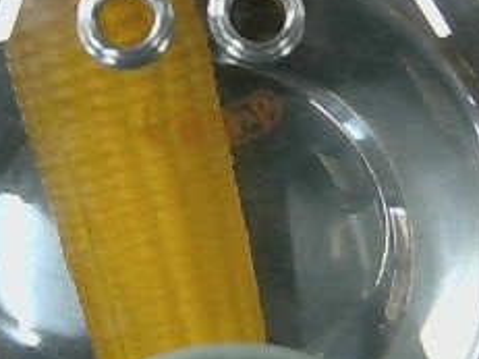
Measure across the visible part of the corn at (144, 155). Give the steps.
Physical size ~ 4.7 cm
Opposite edges: (43, 181), (228, 135)
Size in the image = sqrt((228 - 43)**2 + (181 - 135)**2) = 191 px
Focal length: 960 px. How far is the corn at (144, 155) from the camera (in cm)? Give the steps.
Depth = focal length * physical size / size in the image = 960 * 4.7 / 191 = 23.6 cm
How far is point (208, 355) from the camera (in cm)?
15.9
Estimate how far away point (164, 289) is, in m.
0.23
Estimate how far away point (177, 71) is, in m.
0.22
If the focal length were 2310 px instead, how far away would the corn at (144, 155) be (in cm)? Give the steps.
Depth = focal length * physical size / size in the image = 2310 * 4.7 / 191 = 56.8 cm
